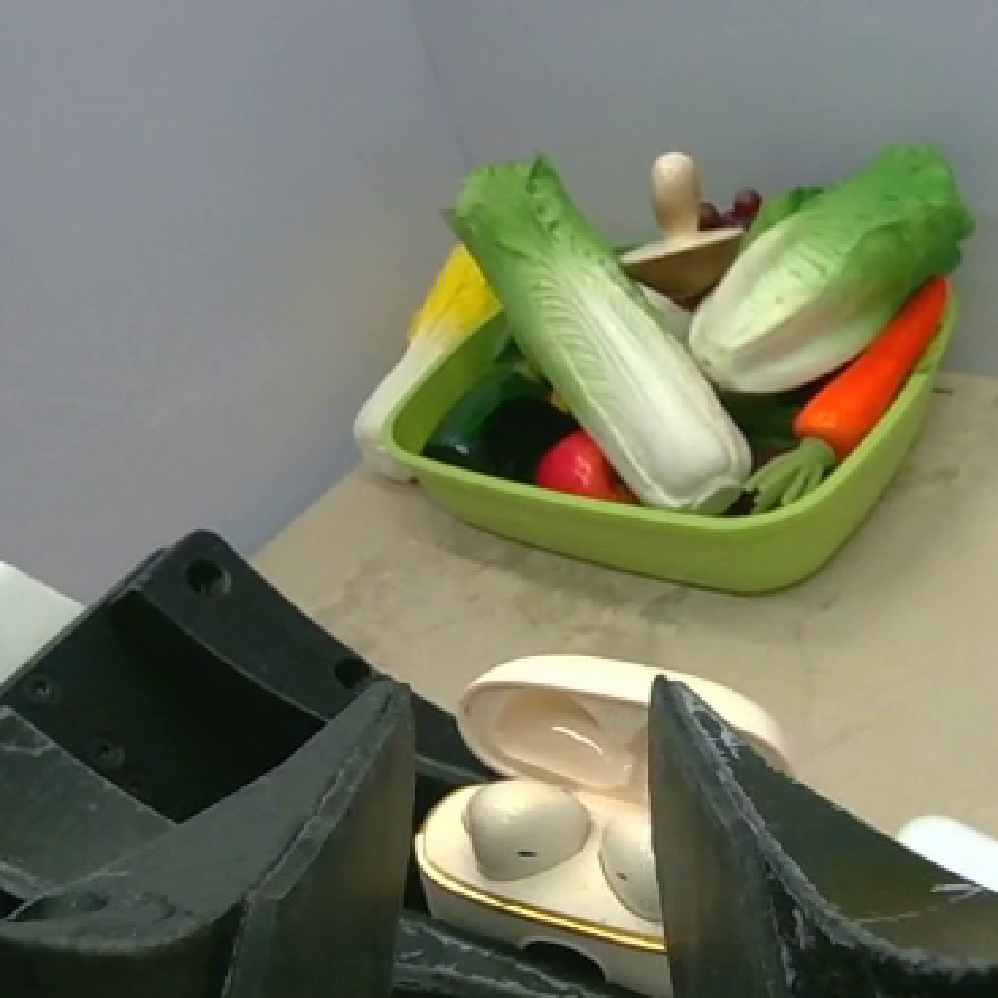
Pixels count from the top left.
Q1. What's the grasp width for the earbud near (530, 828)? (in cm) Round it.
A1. 2cm

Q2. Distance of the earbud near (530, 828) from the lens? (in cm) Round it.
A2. 16cm.

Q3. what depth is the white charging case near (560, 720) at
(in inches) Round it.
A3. 6in from the camera.

